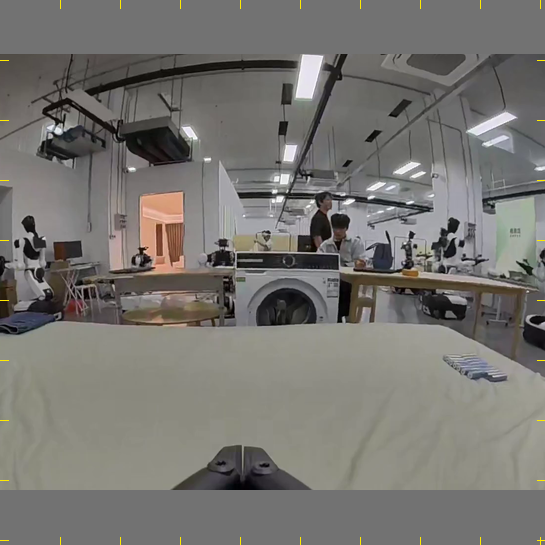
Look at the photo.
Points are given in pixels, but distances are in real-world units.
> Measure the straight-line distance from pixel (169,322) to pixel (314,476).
I'd say 1.54 m.
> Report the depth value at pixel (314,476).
I'd say 0.29 m.
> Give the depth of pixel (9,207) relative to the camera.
About 3.44 m.
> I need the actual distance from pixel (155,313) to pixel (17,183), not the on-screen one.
Approximately 4.57 m.
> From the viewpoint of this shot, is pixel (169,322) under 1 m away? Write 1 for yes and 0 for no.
0
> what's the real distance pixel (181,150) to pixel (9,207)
Around 3.82 m, point to point.
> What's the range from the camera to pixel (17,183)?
Somewhere near 3.56 m.
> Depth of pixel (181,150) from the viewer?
5.90 m, roughly.
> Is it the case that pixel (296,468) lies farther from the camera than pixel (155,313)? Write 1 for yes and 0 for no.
0
